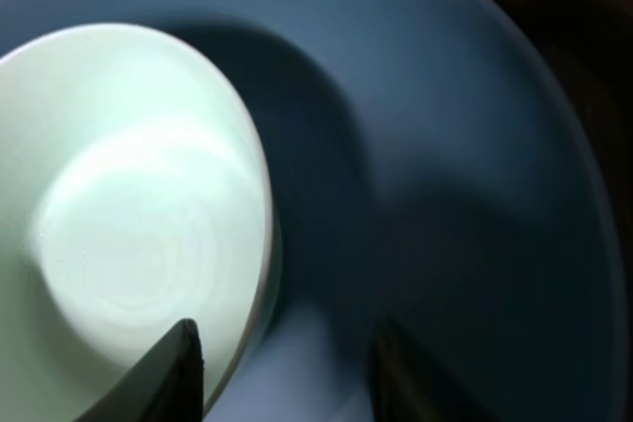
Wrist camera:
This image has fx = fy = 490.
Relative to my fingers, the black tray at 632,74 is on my right.
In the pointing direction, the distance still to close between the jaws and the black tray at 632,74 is 7cm.
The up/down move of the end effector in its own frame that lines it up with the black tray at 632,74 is 4cm up.
